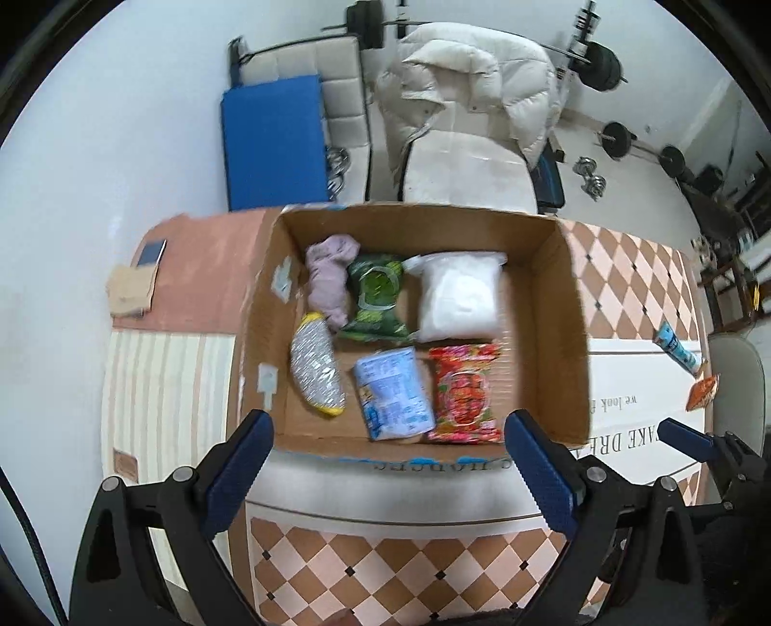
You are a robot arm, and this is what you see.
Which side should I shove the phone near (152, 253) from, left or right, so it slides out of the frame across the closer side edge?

right

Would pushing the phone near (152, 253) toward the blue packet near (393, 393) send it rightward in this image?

yes

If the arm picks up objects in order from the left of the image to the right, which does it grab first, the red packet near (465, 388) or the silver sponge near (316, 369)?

the silver sponge

